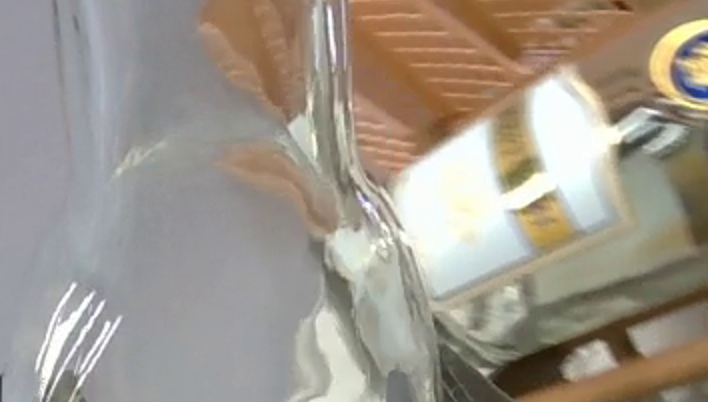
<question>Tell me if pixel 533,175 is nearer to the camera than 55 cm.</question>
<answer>yes</answer>
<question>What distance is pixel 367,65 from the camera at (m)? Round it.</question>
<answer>Its depth is about 0.70 m.</answer>
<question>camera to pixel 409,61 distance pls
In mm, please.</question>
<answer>Depth: 704 mm.</answer>
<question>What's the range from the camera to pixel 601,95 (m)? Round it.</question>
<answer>Roughly 0.28 m.</answer>
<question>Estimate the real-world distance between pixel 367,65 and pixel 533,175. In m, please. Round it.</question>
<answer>They're about 0.43 m apart.</answer>
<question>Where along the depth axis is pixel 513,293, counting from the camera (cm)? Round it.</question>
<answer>It's roughly 30 cm from the lens.</answer>
